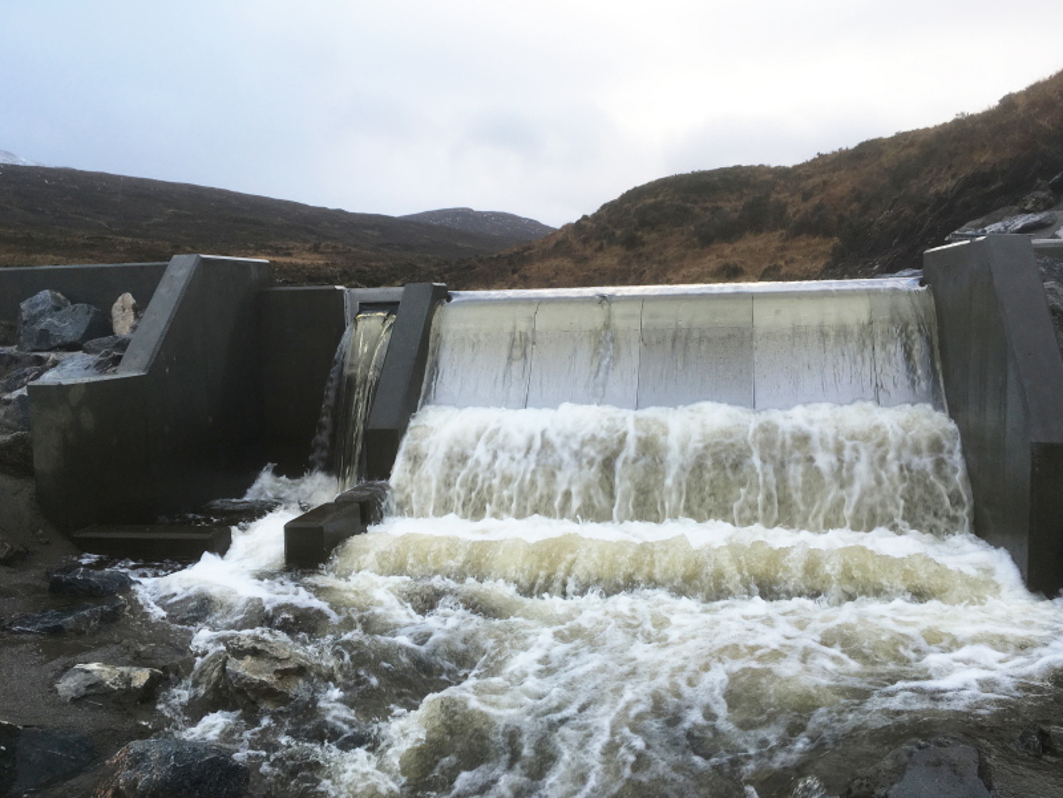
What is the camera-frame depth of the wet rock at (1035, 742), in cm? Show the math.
Edge pixels: (1018, 741), (1055, 741)
True size across the view ≈ 17.4 cm
Size in the image = 1055 - 1018 = 37 px
Focal length ≈ 840 px
Distance from the camera = focal length * true size / size in the image = 840 * 17.4 / 37 = 395.0 cm
